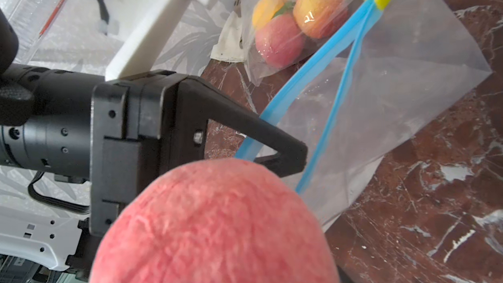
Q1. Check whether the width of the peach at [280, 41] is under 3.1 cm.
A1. No

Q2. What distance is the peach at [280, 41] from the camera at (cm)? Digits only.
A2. 39.8

